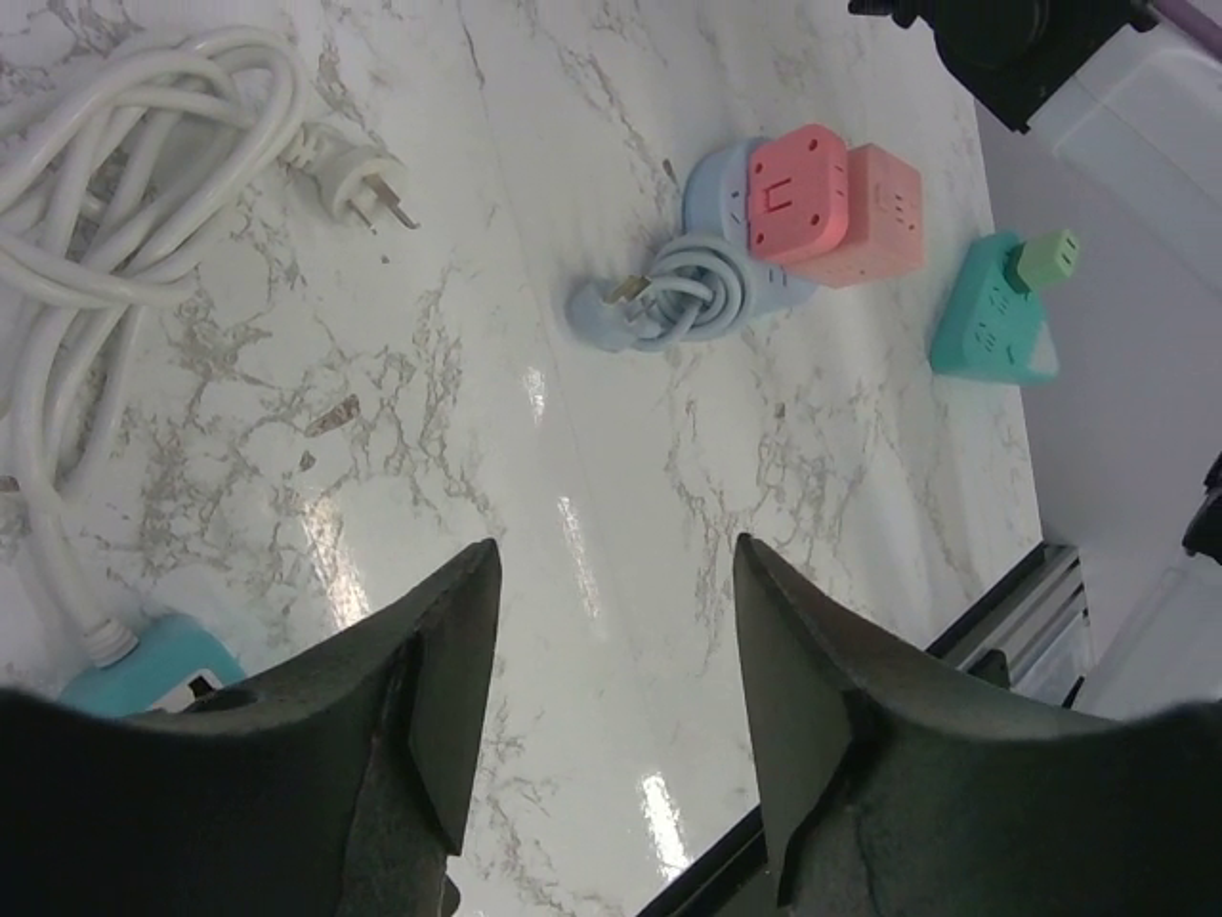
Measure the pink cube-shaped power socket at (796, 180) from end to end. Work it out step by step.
True size ≈ 6.9 cm
Edge pixels: (795, 131), (799, 263)
Apparent size = √((799 - 795)² + (263 - 131)²) = 132 px
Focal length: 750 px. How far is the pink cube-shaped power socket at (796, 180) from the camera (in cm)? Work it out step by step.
Depth = focal length × true size / apparent size = 750 × 6.9 / 132 = 39.2 cm
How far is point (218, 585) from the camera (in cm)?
27.7
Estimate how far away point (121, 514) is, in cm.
25.8
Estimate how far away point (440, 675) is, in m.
0.103
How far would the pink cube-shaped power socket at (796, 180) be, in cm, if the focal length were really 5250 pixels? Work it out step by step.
Depth = focal length × true size / apparent size = 5250 × 6.9 / 132 = 274.4 cm
